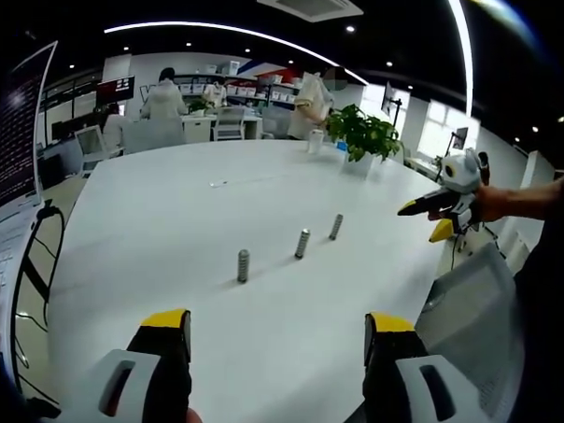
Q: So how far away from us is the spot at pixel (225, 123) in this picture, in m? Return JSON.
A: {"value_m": 2.832}
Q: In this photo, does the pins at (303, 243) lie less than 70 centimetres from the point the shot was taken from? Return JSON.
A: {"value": true}
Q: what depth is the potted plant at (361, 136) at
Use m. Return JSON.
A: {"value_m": 0.805}
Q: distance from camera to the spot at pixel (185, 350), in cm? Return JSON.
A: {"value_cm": 6.6}
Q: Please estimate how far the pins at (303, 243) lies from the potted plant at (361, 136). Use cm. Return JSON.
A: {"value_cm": 70.0}
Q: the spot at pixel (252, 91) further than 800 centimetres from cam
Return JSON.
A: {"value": false}
